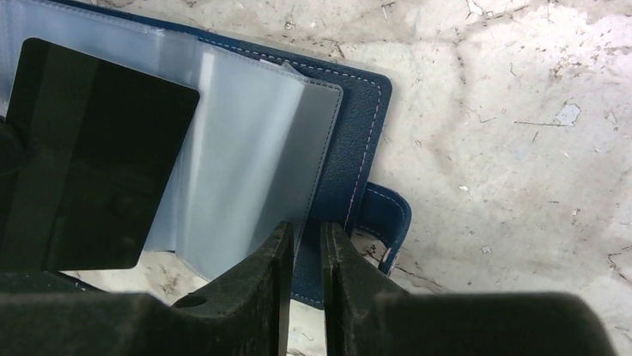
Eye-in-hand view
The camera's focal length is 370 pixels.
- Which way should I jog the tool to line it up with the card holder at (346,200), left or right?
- Right.
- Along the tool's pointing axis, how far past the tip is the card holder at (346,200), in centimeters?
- Roughly 0.7 centimeters.
